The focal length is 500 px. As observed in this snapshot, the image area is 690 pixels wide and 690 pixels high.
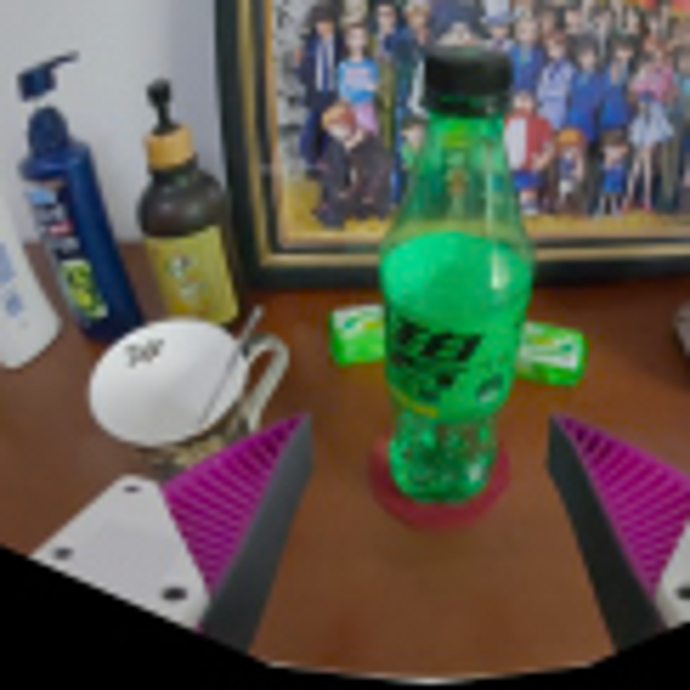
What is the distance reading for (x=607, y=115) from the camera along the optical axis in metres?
0.345

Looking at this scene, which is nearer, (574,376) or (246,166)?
(574,376)

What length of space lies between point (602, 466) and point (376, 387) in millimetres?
257

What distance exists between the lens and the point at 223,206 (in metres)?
0.363

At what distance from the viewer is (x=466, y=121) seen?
0.140 metres

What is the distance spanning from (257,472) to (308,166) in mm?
325

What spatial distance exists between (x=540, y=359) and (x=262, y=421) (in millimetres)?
206

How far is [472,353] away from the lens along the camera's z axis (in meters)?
0.183

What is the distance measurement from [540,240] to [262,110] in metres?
0.270

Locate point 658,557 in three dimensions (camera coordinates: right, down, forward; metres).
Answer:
(0.058, 0.046, 0.077)

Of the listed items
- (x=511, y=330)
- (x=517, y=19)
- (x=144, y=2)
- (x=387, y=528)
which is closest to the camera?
(x=511, y=330)

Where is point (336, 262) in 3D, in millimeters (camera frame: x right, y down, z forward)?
(-8, -72, 435)

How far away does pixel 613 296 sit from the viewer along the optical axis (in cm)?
41.3

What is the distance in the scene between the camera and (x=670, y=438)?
0.297 m

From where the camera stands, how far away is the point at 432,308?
0.174 meters

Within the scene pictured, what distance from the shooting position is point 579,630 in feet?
0.715

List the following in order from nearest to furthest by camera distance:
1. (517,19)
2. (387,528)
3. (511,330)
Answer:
(511,330) → (387,528) → (517,19)

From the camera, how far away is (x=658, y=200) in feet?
1.263

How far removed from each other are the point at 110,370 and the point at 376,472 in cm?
17.6

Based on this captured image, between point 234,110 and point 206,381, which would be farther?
point 234,110

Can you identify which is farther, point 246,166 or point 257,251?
point 257,251

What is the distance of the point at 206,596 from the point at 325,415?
0.909 ft

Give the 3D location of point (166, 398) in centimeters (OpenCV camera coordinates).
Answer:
(-11.3, 3.8, 30.0)
